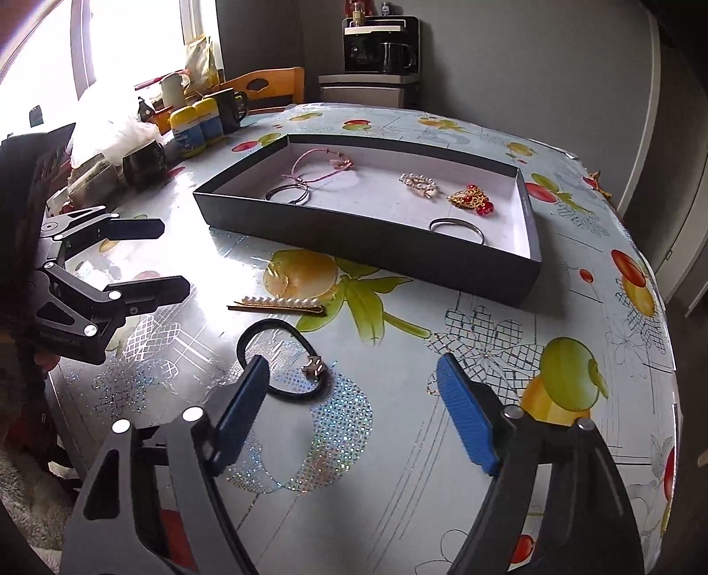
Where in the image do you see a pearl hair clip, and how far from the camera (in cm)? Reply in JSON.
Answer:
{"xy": [277, 304], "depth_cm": 17.2}

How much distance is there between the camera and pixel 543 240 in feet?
0.69

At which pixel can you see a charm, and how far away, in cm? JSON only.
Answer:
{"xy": [283, 358], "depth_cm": 14.9}

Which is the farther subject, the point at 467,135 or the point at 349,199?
the point at 467,135

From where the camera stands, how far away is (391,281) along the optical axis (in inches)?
7.27

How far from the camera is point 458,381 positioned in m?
0.09

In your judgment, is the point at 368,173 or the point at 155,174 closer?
the point at 368,173

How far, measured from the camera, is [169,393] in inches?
5.17

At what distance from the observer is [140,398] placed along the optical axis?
0.415 feet

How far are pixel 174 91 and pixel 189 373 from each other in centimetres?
78.2

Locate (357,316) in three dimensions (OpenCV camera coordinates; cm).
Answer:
(0.4, 1.6, 16.7)

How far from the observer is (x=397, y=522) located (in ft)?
0.29

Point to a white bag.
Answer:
(110, 124)

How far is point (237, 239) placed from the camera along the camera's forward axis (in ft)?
0.75

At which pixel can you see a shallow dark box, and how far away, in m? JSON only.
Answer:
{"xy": [367, 247], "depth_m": 0.180}

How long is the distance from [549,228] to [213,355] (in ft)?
1.05

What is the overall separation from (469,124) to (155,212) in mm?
639

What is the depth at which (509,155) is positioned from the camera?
369mm

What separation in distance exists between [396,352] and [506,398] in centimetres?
6.9

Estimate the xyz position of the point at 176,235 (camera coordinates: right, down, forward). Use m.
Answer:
(-0.188, -0.059, 0.247)

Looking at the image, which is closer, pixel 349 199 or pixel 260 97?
pixel 349 199
